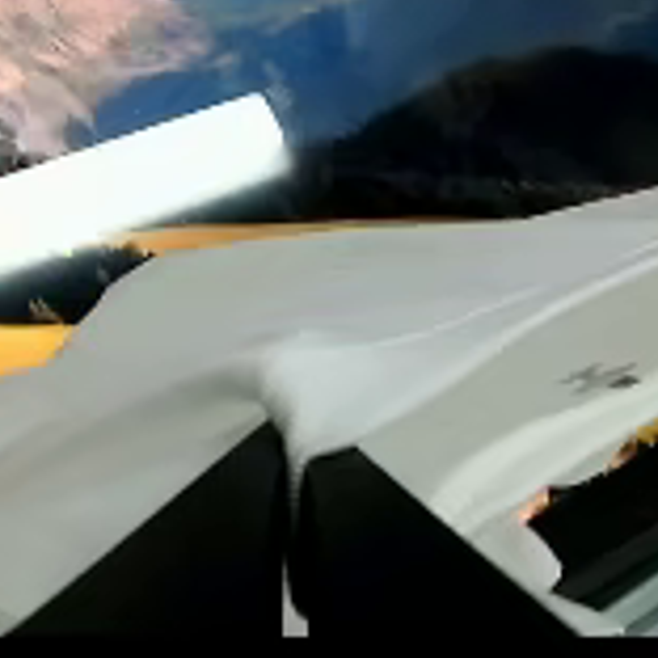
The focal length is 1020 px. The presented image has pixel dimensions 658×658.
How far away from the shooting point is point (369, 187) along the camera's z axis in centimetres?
62.3

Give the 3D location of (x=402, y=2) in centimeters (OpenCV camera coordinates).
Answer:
(4.9, -21.9, 67.5)

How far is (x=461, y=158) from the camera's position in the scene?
0.649 m

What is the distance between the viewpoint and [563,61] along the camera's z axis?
0.696 meters

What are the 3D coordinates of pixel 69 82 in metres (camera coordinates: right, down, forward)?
(-0.153, -0.146, 0.588)

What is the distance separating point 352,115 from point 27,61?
201mm

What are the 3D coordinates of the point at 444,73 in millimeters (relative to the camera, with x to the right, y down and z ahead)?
(76, -169, 670)

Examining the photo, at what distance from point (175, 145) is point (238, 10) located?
0.362 feet

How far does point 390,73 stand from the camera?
0.658m

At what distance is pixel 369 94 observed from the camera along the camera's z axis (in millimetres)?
648

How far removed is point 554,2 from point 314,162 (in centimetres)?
22.8

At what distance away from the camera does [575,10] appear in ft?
2.337

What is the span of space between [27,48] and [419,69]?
251mm

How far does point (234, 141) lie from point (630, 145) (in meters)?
0.267

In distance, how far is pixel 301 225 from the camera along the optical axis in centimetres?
59.6

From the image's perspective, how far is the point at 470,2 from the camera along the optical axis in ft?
2.266

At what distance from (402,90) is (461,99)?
0.041 metres

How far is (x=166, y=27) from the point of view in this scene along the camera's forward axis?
61.6 centimetres
